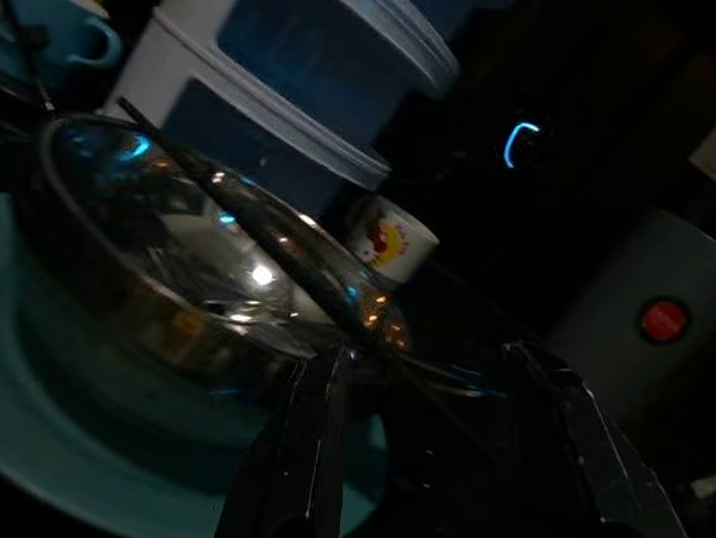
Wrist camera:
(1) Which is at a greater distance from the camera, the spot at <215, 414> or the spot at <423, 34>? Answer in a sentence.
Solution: The spot at <423, 34> sits farther back.
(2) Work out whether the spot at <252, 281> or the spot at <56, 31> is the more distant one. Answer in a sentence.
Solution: That would be the spot at <56, 31>.
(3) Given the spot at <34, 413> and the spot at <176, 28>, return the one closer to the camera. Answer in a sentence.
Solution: The spot at <34, 413> sits closer.
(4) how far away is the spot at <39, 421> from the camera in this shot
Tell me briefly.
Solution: Somewhere near 167 millimetres.
